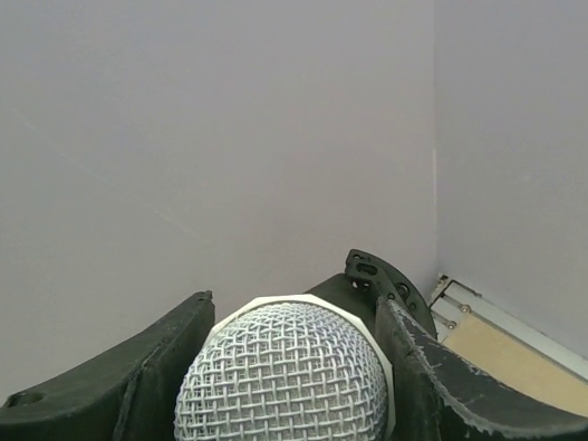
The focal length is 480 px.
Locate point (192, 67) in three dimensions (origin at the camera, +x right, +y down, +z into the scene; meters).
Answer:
(-0.056, -0.085, 0.272)

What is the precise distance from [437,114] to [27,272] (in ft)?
1.199

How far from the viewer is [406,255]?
54.9 cm

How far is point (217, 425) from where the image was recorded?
0.088 m

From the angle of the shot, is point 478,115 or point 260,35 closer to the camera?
point 260,35

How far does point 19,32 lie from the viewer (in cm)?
21.1

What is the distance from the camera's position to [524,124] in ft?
1.277

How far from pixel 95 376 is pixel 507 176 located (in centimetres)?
43.2

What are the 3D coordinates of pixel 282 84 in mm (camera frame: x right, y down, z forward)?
(-7, -90, 320)

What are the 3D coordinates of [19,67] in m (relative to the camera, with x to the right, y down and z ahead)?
(-0.120, -0.067, 0.217)

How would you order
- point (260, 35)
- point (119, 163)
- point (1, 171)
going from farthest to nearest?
point (260, 35) > point (119, 163) > point (1, 171)

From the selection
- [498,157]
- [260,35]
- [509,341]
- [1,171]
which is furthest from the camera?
[509,341]

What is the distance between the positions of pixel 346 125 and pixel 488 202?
19.4 cm

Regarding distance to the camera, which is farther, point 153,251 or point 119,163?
point 153,251

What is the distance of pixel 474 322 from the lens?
567 mm

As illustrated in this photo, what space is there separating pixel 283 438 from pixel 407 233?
1.507ft

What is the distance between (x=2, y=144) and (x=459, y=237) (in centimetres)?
46.5

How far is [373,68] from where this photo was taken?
0.372 metres

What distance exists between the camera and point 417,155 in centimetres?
47.3

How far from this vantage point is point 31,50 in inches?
8.53

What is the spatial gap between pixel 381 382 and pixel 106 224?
0.232 meters

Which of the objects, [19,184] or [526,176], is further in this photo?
[526,176]

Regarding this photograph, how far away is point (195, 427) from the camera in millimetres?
87
